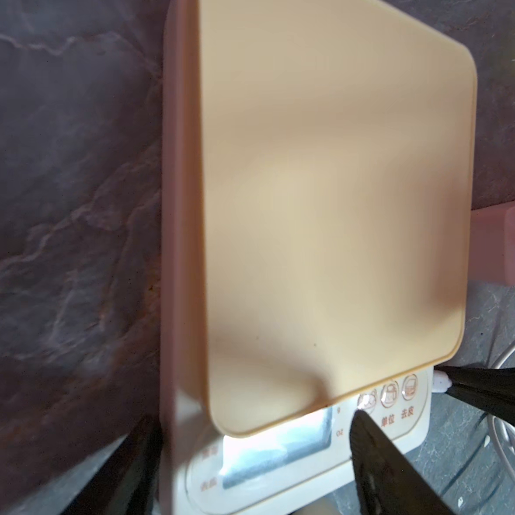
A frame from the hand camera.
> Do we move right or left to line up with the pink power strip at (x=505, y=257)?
Right, no doubt.
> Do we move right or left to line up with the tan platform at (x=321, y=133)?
Right, no doubt.
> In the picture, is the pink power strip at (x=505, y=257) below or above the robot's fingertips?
The pink power strip at (x=505, y=257) appears above the robot's fingertips in the picture.
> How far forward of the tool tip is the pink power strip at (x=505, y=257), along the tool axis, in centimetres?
9.0 centimetres ahead.
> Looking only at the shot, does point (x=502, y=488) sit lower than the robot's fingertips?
Yes.
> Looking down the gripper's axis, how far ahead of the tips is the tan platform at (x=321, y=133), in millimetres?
32 millimetres or so.
